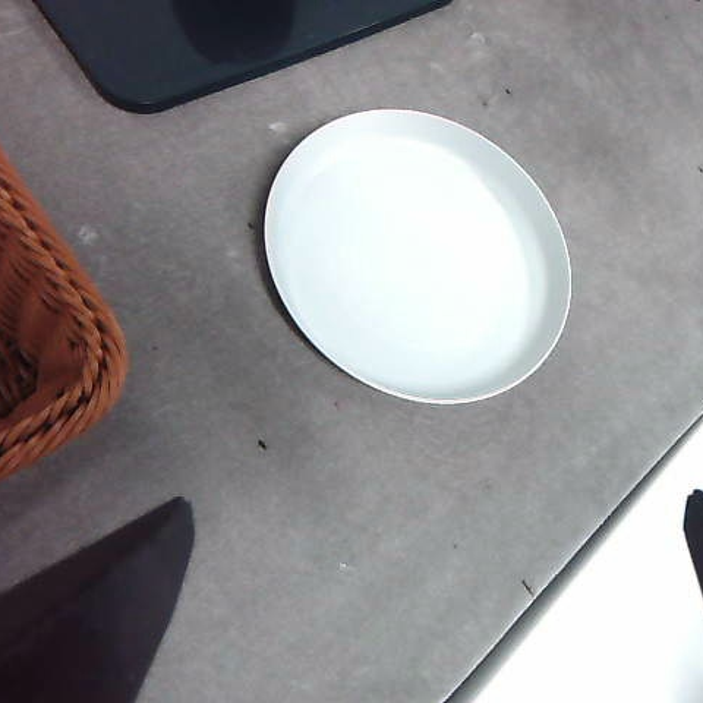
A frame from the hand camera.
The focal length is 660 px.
<question>Which side of the image would the white plate at x=416, y=245 move toward on its way to the wicker basket at x=44, y=358, the left or the right?</question>
<answer>Left</answer>
<question>Would the gripper, opening to 28 cm, be too small for the white plate at x=416, y=245? Answer yes or no.</question>
<answer>No</answer>
<question>relative to the wicker basket at x=44, y=358, is the white plate at x=416, y=245 down or up in the photo</question>
<answer>Up</answer>
